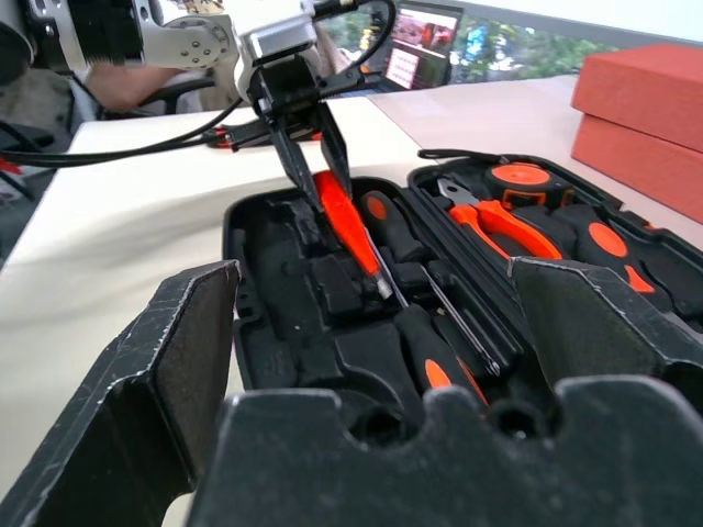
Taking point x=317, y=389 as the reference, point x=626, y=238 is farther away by 3.2 inches.
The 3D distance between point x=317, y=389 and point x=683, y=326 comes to 8.2 inches.
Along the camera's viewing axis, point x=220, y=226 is 14.6 inches out.
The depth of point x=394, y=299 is 10.5 inches.
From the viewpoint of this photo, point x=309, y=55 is 11.1 inches away.
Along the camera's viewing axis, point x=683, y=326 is 9.5 inches out.
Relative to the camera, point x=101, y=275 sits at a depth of 12.4 inches.
